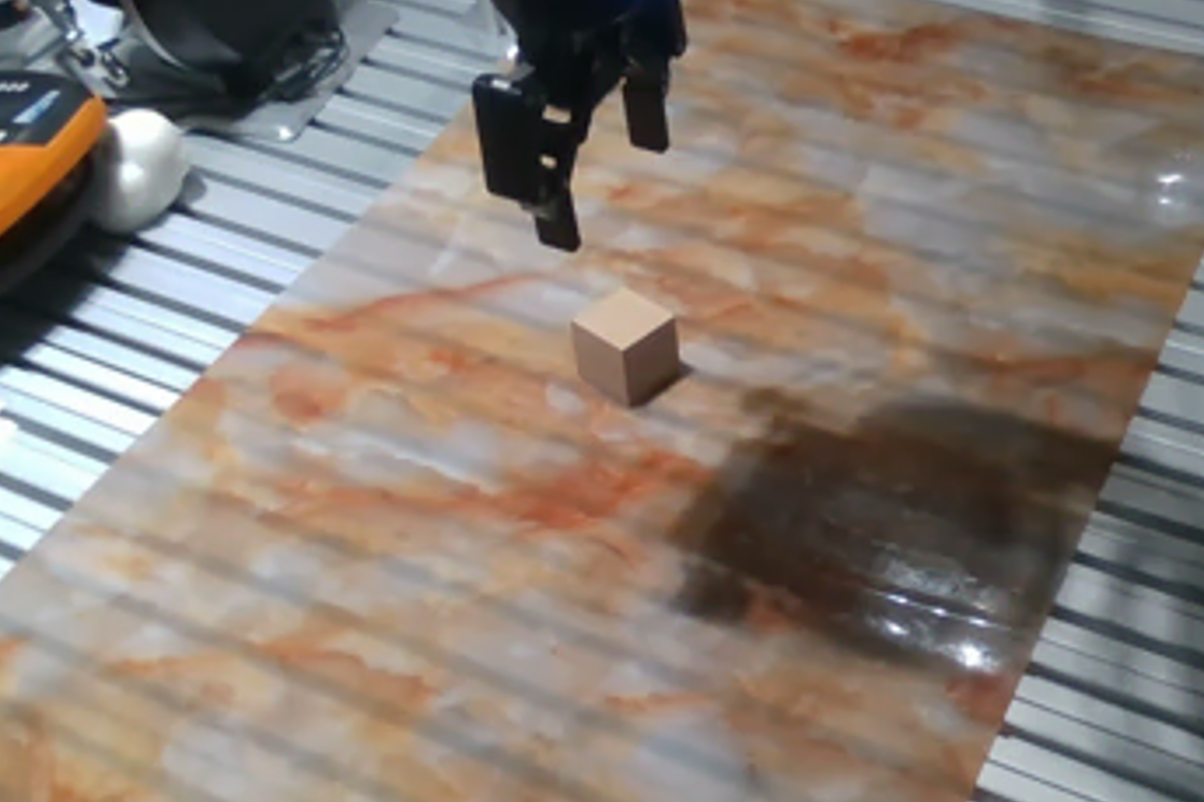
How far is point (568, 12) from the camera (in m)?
0.715
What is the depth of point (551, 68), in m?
0.734
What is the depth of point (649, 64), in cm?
79.8
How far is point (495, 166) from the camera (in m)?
0.748
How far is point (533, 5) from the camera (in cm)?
71.4
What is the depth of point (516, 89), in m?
0.716
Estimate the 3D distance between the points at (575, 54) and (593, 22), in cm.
2.9
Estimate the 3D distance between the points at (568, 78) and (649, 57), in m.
0.063
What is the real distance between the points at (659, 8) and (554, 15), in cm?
10.5
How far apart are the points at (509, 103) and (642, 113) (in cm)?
13.5
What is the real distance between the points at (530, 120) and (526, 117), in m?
0.003
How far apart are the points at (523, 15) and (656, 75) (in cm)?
10.8
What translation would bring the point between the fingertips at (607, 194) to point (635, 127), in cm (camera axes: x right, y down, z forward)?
1.2, -3.9, 1.9
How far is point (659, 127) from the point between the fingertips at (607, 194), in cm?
4.7
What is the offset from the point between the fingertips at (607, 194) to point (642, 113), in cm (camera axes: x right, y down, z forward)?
1.7, -4.4, 1.0
